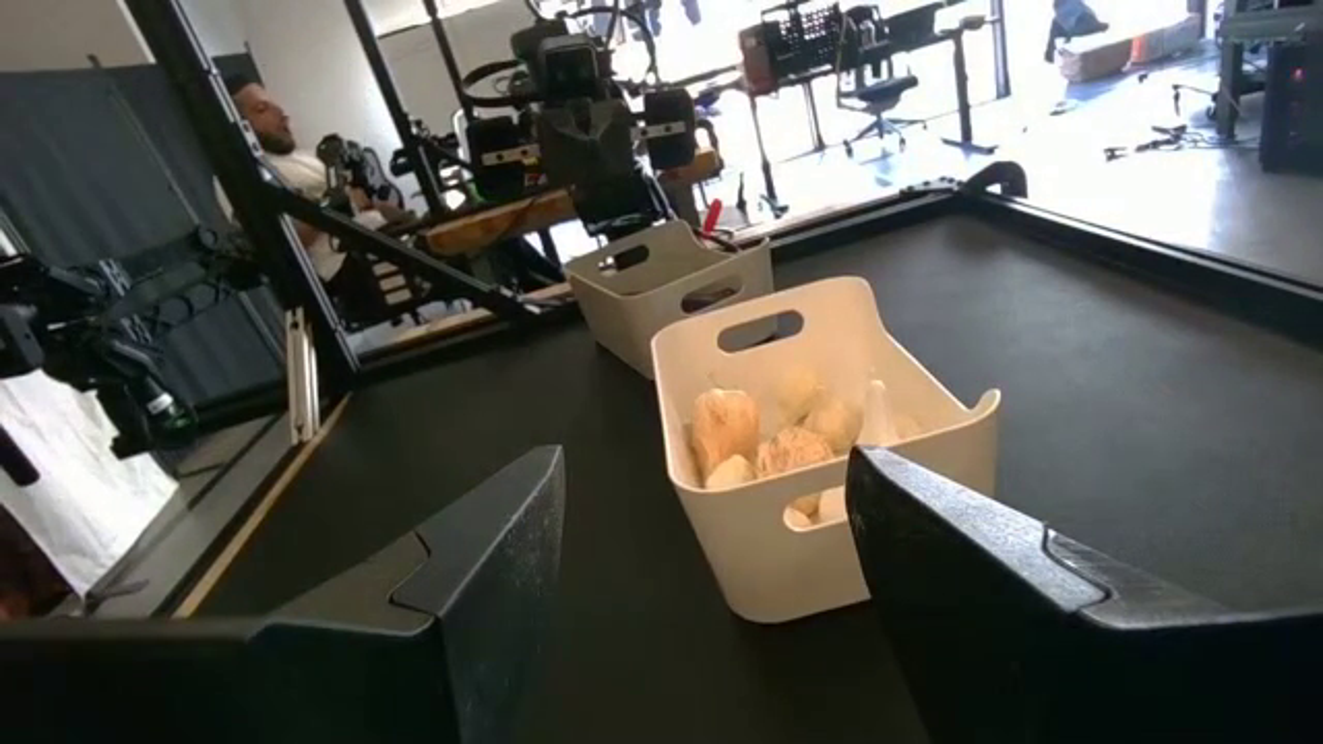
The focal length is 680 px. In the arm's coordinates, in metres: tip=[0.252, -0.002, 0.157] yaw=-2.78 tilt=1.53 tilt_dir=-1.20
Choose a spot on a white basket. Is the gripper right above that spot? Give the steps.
White basket: at (782, 567)
Where the gripper would land: below the image
Error right in the image ≈ 0.005 m
Error up in the image ≈ 0.139 m
Image right, in the arm's axes = (cos(yaw), sin(yaw)) = (cos(-2.78), sin(-2.78)) = (-0.935, -0.354)
Image up, in the arm's axes = (-sin(yaw), cos(yaw)) = (0.354, -0.935)
Move = error right · image right + error up · image up = 0.005 · (-0.935, -0.354) + 0.139 · (0.354, -0.935) = (0.045, -0.132) m
Goal = tip + move = (0.252, -0.002) + (0.045, -0.132) = (0.297, -0.134) m
Distance to move = √(0.045² + (-0.132)²) = 0.139 m
Lined up (within 0.02 m)? 0.139 ≥ 0.02, so no
